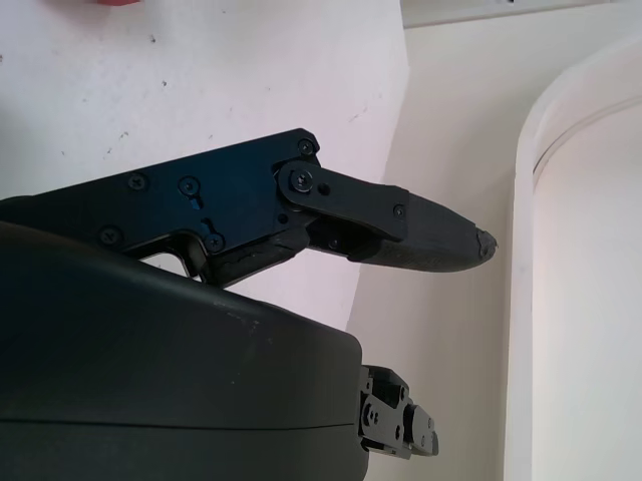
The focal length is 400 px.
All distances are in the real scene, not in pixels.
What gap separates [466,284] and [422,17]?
1.932ft

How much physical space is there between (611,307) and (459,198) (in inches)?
10.08

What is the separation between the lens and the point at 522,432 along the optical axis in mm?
400

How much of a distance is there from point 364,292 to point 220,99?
0.40m

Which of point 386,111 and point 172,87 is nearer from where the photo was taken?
point 172,87

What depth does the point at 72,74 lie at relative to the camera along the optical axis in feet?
0.66

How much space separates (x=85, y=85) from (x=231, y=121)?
125mm

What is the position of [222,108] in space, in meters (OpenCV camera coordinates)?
(-0.085, -0.105, 0.310)

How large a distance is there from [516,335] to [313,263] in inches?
9.81

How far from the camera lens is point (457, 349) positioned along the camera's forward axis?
54.9 centimetres

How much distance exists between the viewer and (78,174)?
0.21 m

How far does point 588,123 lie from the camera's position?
2.036 ft

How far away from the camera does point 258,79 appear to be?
348 mm

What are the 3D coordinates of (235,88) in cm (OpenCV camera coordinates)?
(-7.7, -12.5, 32.2)

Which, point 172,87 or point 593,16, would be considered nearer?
point 172,87

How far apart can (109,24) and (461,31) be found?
0.74 metres

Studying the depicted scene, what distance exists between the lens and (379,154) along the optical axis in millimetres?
690

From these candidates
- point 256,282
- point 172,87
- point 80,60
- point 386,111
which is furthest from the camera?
point 386,111

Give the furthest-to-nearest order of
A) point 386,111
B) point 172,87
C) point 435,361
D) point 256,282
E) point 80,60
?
point 386,111
point 435,361
point 256,282
point 172,87
point 80,60

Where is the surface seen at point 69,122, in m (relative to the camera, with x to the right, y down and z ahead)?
(-0.134, -0.062, 0.202)

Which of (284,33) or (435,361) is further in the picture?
(435,361)

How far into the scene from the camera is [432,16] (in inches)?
32.16

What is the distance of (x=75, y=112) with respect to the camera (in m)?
0.20
